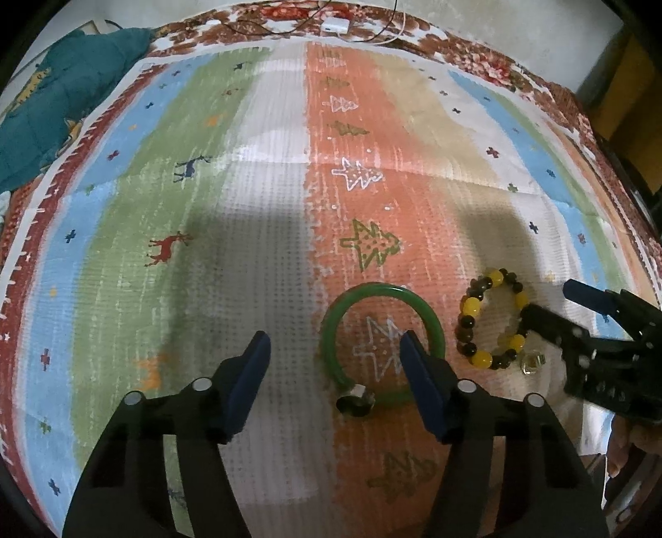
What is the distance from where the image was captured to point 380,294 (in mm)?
156

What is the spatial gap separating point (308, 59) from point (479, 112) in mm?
302

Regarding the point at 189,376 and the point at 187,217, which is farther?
the point at 187,217

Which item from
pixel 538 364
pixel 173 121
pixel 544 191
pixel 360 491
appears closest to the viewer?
pixel 360 491

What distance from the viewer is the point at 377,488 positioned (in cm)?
10.3

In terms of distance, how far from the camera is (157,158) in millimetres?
182

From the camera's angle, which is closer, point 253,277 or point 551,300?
point 253,277

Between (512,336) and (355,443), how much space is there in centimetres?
13.7

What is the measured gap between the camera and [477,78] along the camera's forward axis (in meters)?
0.441

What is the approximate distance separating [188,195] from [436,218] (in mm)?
198

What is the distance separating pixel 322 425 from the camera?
0.117 m

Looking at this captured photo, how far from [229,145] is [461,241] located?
0.217 metres

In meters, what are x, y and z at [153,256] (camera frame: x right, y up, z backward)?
(-0.124, 0.012, -0.142)

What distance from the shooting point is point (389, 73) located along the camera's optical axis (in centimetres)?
32.4

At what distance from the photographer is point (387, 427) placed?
12.0 cm

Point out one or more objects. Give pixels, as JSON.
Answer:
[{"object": "teal cloth", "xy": [69, 90]}, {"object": "green bangle", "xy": [331, 319]}]

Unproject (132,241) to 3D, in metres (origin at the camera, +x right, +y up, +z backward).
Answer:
(-0.151, 0.024, -0.144)

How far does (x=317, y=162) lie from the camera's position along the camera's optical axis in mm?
198
